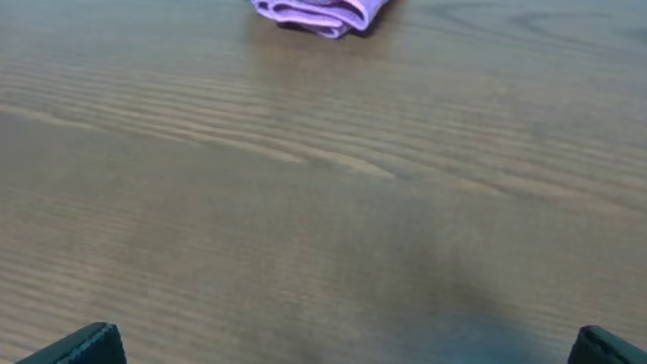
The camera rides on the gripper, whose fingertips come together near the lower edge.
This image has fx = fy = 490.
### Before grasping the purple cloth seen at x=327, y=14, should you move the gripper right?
Nope.

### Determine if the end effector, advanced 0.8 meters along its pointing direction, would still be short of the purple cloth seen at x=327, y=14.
Nope.

